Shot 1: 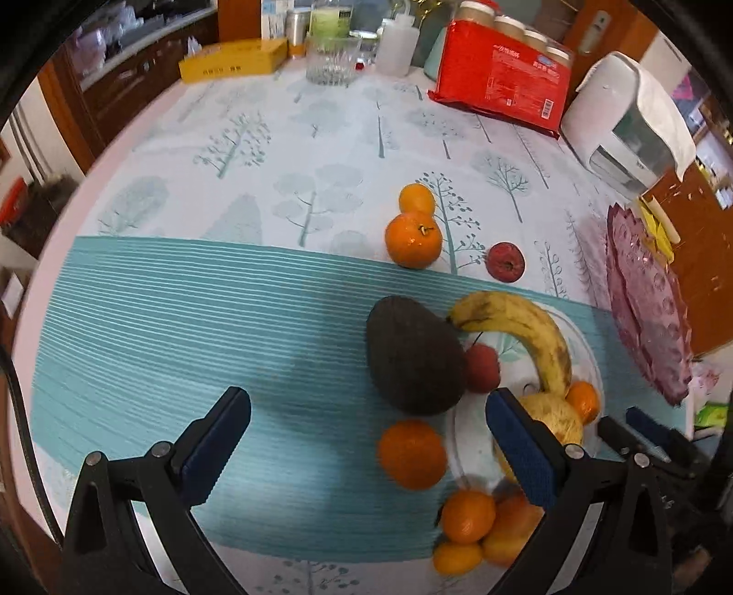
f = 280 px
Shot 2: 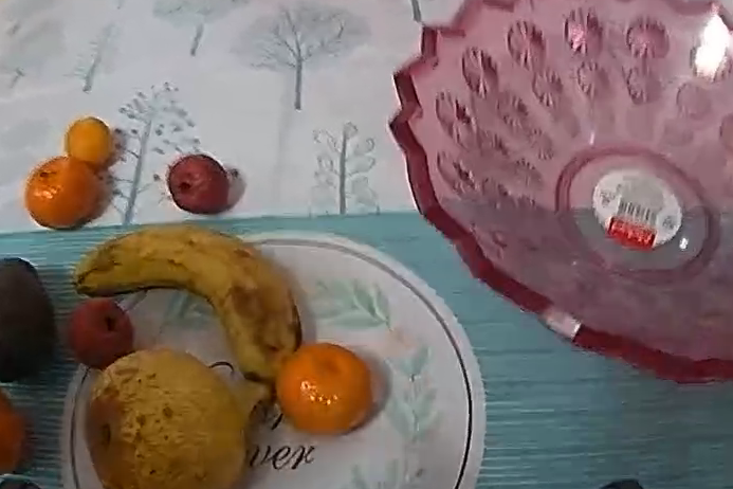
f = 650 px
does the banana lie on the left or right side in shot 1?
right
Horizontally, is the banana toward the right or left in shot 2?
left
